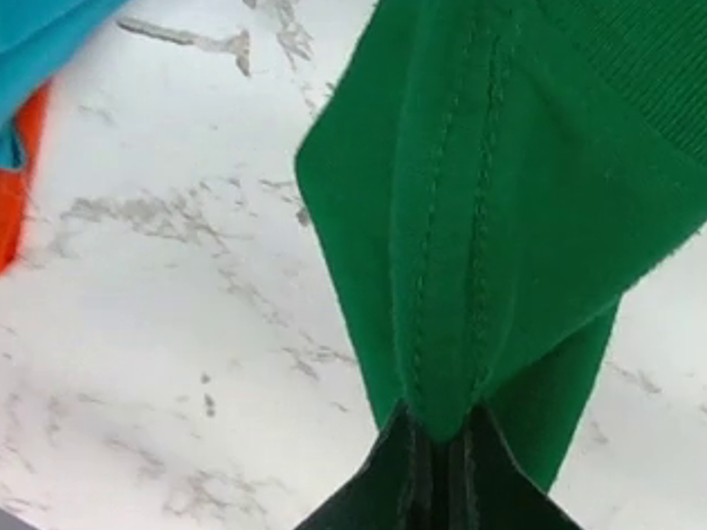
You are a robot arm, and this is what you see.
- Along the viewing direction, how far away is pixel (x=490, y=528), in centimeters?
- About 8.5 centimeters
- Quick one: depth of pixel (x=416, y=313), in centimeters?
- About 12.4 centimeters
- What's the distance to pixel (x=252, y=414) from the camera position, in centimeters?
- About 40.6 centimeters
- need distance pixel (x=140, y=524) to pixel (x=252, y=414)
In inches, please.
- About 5.6 inches
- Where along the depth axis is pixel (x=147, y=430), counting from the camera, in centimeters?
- About 45.6 centimeters
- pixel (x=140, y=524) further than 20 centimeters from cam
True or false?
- True
